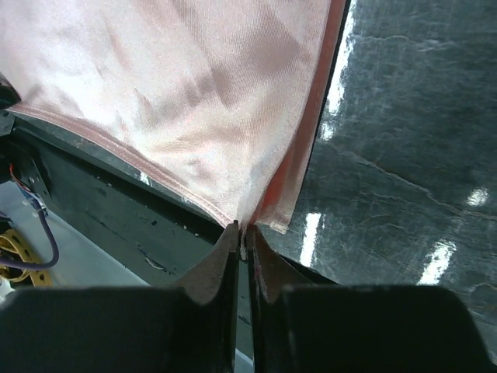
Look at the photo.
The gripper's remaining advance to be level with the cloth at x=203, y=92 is 43 millimeters.
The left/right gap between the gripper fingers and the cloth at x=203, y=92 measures 18 millimeters to the left.
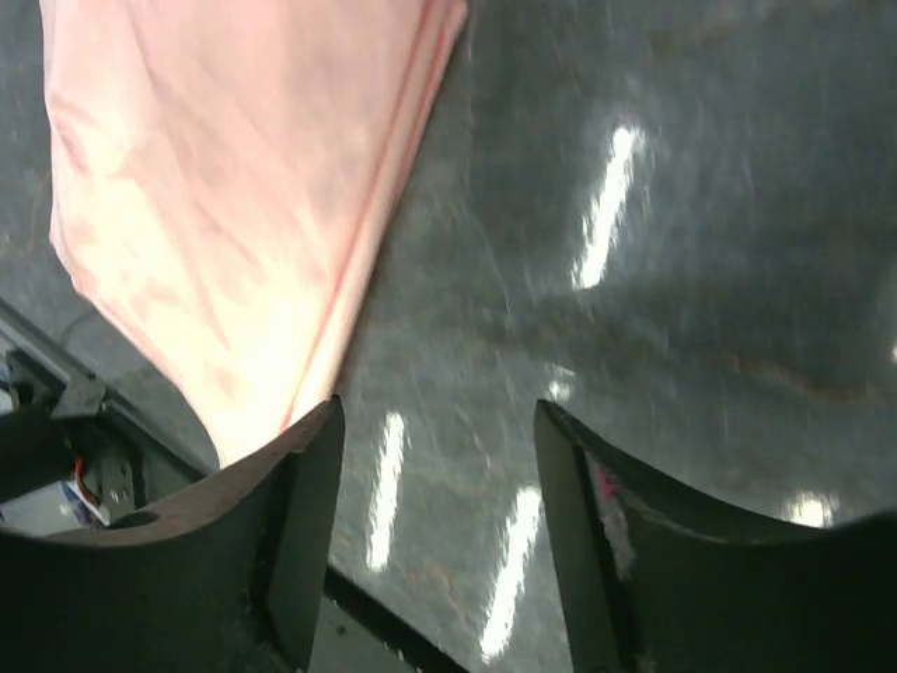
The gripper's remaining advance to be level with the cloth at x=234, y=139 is 127 millimeters.
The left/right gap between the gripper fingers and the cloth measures 84 millimeters to the left.
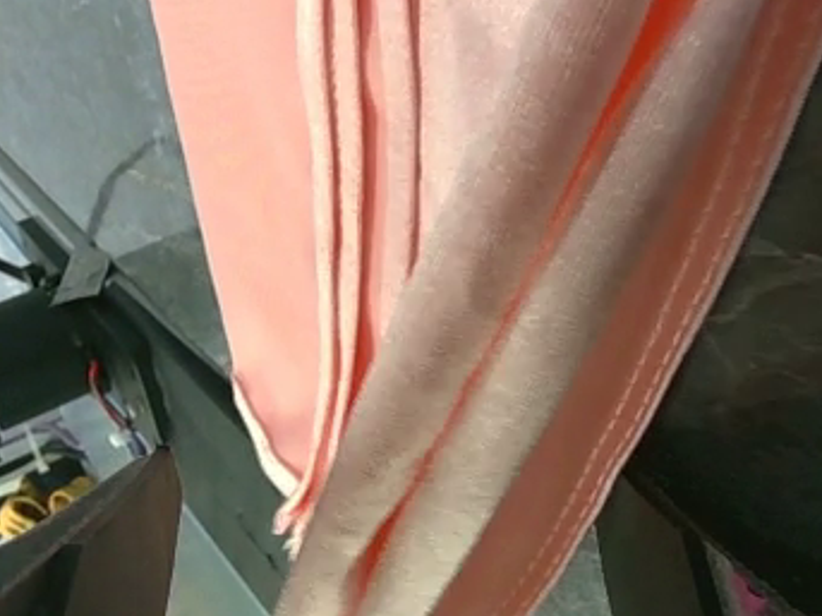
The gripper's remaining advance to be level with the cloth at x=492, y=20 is 37 millimeters.
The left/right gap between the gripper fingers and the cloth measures 15 millimeters to the right.
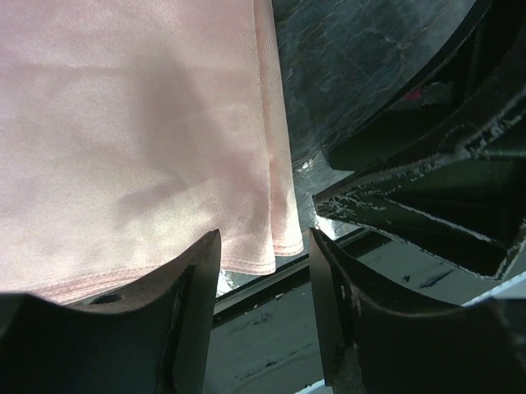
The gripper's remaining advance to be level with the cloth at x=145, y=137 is 36 millimeters.
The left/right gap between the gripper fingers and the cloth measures 55 millimeters to the left.
